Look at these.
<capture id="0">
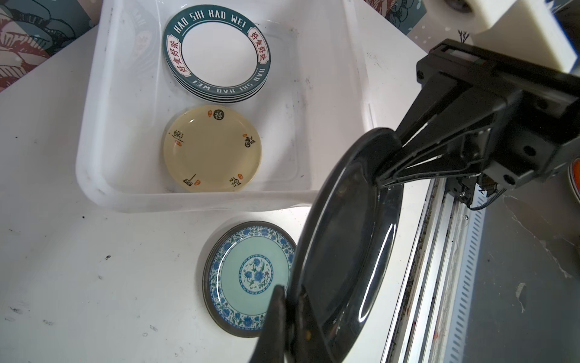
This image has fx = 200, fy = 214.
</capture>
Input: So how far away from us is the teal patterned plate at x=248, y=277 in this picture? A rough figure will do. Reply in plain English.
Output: Relative to the camera, the teal patterned plate at x=248, y=277 sits at a depth of 32 cm.
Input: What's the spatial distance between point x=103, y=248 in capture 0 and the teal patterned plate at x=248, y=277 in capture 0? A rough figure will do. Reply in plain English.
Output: From point x=103, y=248 in capture 0 to the teal patterned plate at x=248, y=277 in capture 0 it is 20 cm.
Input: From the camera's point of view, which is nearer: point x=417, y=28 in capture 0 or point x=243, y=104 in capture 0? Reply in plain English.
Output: Between point x=417, y=28 in capture 0 and point x=243, y=104 in capture 0, the lens is nearest to point x=243, y=104 in capture 0.
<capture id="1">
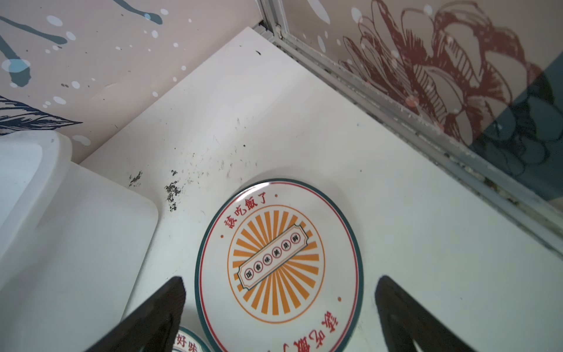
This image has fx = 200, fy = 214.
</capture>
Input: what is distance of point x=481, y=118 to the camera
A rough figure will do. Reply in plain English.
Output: Measured from the camera, point x=481, y=118 is 21 cm away.
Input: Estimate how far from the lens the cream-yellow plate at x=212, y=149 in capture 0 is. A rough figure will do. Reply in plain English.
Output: The estimated depth of the cream-yellow plate at x=212, y=149 in capture 0 from the camera is 35 cm.
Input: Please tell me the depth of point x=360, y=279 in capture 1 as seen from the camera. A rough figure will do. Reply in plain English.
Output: By my estimate, point x=360, y=279 in capture 1 is 18 cm from the camera.
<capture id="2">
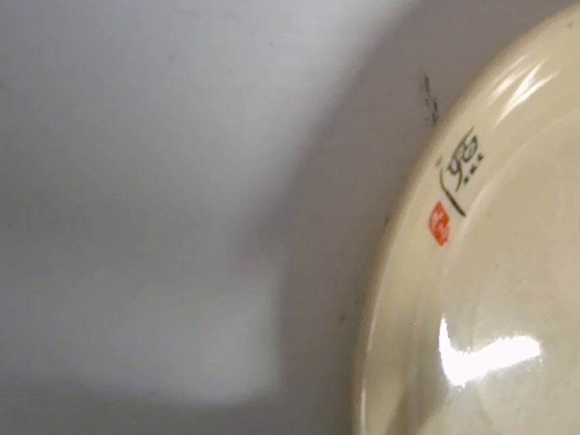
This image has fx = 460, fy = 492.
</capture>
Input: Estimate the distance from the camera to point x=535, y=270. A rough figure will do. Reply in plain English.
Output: Relative to the camera, point x=535, y=270 sits at a depth of 10 cm.
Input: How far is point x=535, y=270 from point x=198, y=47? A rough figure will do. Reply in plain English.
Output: The straight-line distance between point x=535, y=270 and point x=198, y=47 is 9 cm.
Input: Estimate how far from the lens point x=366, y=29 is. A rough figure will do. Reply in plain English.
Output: The photo places point x=366, y=29 at a depth of 9 cm.
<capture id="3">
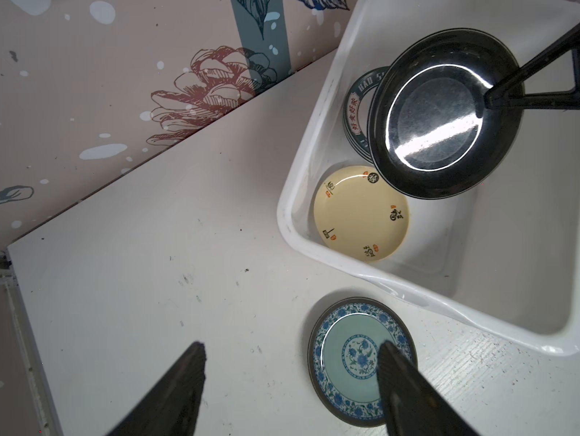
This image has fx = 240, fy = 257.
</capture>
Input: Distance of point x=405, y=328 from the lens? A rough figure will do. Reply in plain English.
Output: Point x=405, y=328 sits 35 cm from the camera.
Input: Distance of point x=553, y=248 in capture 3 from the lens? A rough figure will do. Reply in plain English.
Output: The camera sees point x=553, y=248 in capture 3 at a depth of 27 cm.
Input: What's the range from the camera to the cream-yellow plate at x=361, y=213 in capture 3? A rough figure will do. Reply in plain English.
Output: In camera coordinates, the cream-yellow plate at x=361, y=213 in capture 3 has a depth of 41 cm.
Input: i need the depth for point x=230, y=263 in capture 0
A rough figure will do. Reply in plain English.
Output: The distance from the camera to point x=230, y=263 in capture 0 is 32 cm.
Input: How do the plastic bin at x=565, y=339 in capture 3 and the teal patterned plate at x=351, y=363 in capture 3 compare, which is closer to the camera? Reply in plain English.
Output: Depth-wise, of the plastic bin at x=565, y=339 in capture 3 and the teal patterned plate at x=351, y=363 in capture 3, the nearer is the plastic bin.
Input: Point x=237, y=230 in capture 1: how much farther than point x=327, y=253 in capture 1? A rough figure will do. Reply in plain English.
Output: Compared with point x=327, y=253 in capture 1, point x=237, y=230 in capture 1 is farther from the lens by 4 cm.
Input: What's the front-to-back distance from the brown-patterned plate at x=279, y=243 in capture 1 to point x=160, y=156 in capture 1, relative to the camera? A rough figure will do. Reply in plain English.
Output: The front-to-back separation from the brown-patterned plate at x=279, y=243 in capture 1 back to point x=160, y=156 in capture 1 is 11 cm.
